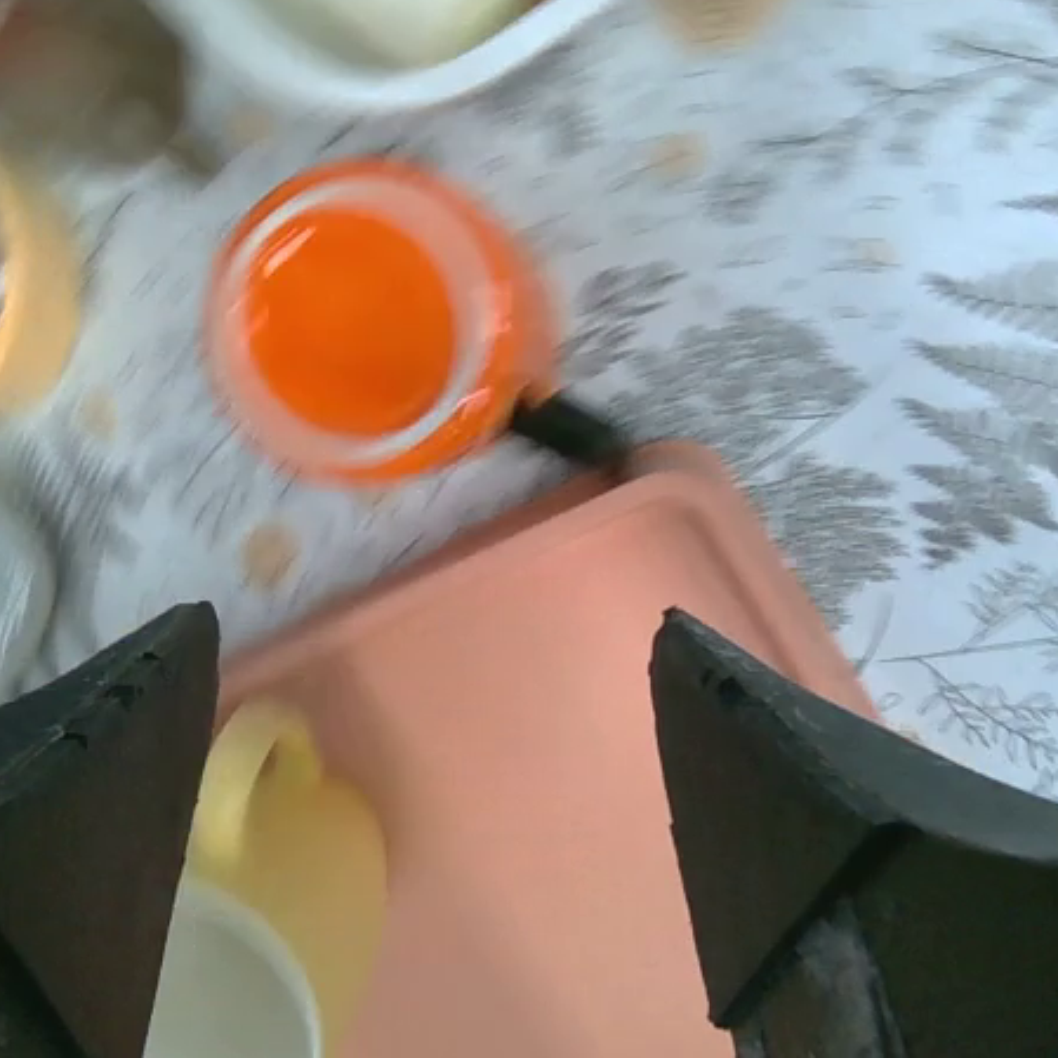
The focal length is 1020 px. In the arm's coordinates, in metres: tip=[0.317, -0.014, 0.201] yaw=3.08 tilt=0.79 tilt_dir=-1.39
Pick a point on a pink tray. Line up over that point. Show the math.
Pink tray: pixel (463, 679)
Spot straight below the gripper: (558, 512)
Gap right in the picture ≈ -0.033 m
Gap up in the picture ≈ -0.059 m
Picture right, in the arm's axes = (cos(yaw), sin(yaw)) = (cos(3.08), sin(3.08)) = (-0.998, 0.062)
Picture up, in the arm's axes = (-sin(yaw), cos(yaw)) = (-0.062, -0.998)
Move = gap right × picture right + gap up × picture up = -0.033 × (-0.998, 0.062) + (-0.059) × (-0.062, -0.998) = (0.037, 0.057) m
Goal = tip + move = (0.317, -0.014) + (0.037, 0.057) = (0.354, 0.043) m
Length of the move = √(0.037² + 0.057²) = 0.068 m
Lined up to begin with (within 0.02 m)? 0.068 ≥ 0.02, so no
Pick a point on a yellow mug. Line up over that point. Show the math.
Yellow mug: pixel (274, 934)
Spot straight below the gripper: (558, 512)
Gap right in the picture ≈ -0.058 m
Gap up in the picture ≈ -0.096 m
Picture right, in the arm's axes = (cos(yaw), sin(yaw)) = (cos(3.08), sin(3.08)) = (-0.998, 0.062)
Picture up, in the arm's axes = (-sin(yaw), cos(yaw)) = (-0.062, -0.998)
Move = gap right × picture right + gap up × picture up = -0.058 × (-0.998, 0.062) + (-0.096) × (-0.062, -0.998) = (0.064, 0.092) m
Goal = tip + move = (0.317, -0.014) + (0.064, 0.092) = (0.381, 0.078) m
Length of the move = √(0.064² + 0.092²) = 0.112 m
Lined up to begin with (within 0.02 m)? 0.112 ≥ 0.02, so no
